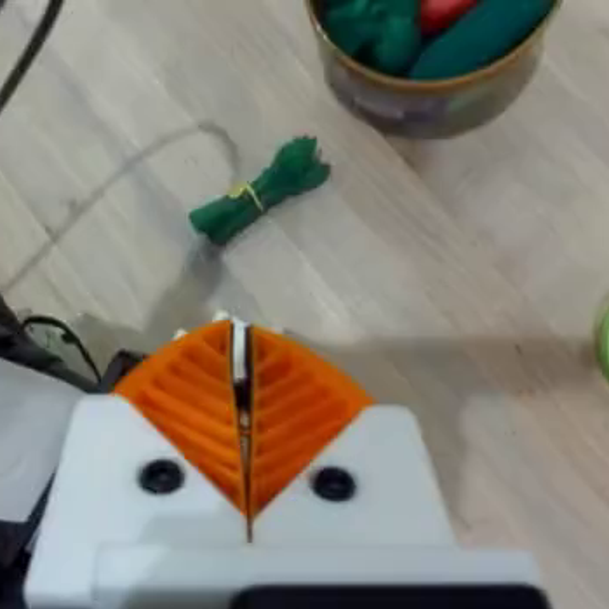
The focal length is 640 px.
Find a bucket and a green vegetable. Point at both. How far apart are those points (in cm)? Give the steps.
Bucket: pixel (434, 51), depth ~ 35.2 cm
Green vegetable: pixel (261, 192), depth ~ 42.7 cm
Gap across the image ~ 11.3 cm
Depth gap = 42.7 - 35.2 = 7.5 cm
Straight-line distance = sqrt(gap across the image**2 + depth gap**2) = sqrt(11.3**2 + 7.5**2) = 13.6 cm
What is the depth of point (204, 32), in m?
0.459
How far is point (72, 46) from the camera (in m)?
0.480
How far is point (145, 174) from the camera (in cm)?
46.4
